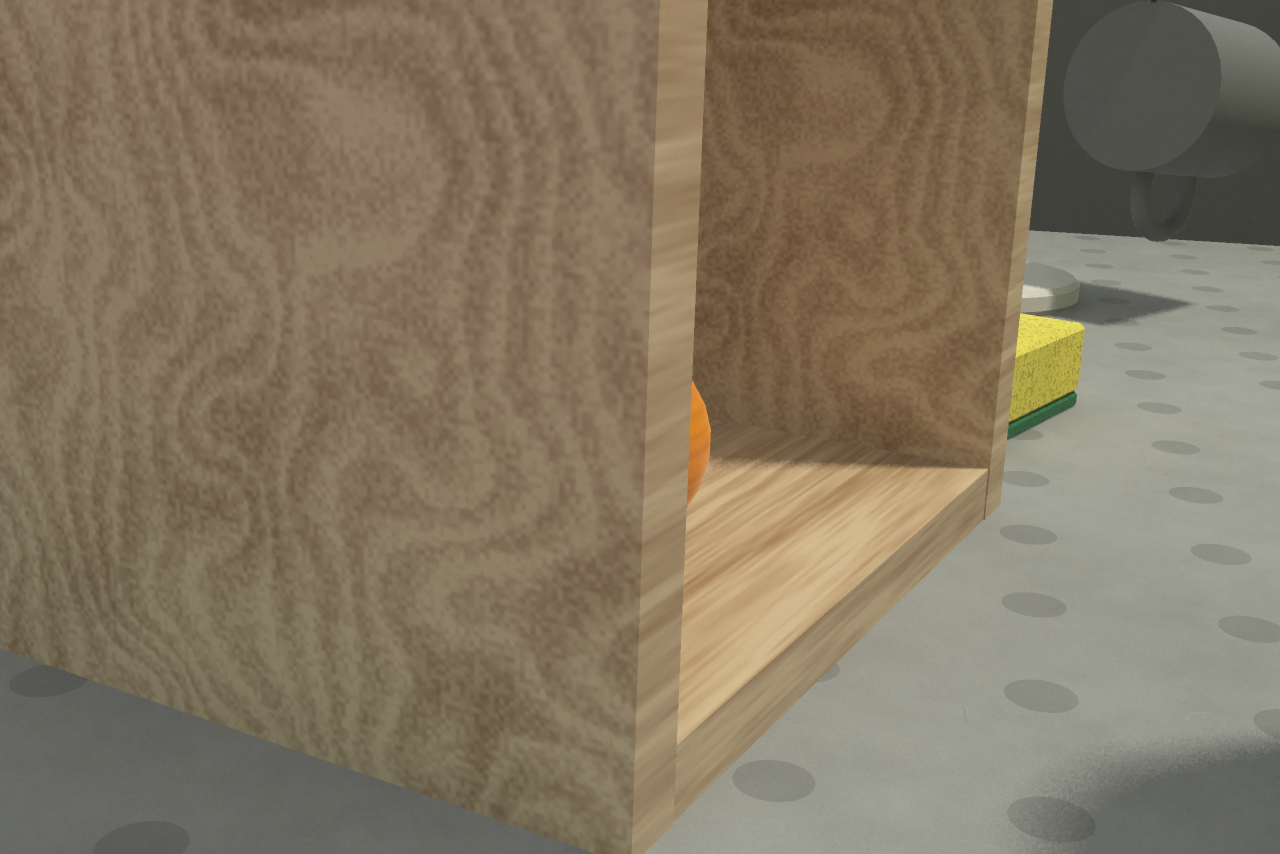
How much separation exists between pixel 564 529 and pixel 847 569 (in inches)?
5.47

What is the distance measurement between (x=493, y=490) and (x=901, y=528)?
179 millimetres

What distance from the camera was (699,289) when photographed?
529 millimetres

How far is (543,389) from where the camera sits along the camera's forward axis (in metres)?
0.28

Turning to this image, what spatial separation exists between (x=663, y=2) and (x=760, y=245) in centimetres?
26.6

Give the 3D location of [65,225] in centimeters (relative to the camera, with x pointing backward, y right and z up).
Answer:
(-33.2, -12.8, 4.5)

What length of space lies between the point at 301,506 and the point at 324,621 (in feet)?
0.08

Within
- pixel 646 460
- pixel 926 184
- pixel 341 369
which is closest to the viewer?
pixel 646 460

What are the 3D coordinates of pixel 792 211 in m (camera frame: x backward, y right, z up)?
(-0.504, 0.052, 0.073)

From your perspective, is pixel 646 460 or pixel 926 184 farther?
pixel 926 184

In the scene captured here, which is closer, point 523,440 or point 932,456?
point 523,440

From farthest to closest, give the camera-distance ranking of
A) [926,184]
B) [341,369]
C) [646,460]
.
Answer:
[926,184] > [341,369] > [646,460]

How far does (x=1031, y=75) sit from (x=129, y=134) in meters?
0.27

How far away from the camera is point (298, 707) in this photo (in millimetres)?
332

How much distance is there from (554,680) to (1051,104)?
896 mm

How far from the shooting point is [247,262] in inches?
12.12

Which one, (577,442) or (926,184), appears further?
(926,184)

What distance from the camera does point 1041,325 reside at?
623 mm

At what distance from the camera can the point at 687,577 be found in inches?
15.50

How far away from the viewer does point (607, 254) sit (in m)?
0.27

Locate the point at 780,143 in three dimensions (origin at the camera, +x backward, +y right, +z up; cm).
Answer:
(-50.1, 4.7, 9.5)

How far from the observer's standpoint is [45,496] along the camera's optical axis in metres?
0.36

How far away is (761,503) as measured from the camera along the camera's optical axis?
452mm
